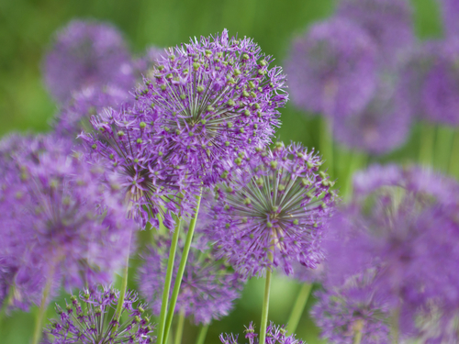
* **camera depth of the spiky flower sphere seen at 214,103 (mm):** 438
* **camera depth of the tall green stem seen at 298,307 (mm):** 635
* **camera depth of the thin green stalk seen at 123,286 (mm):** 407
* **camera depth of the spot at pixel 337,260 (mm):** 387
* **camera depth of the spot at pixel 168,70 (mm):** 433
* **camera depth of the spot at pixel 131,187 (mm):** 426
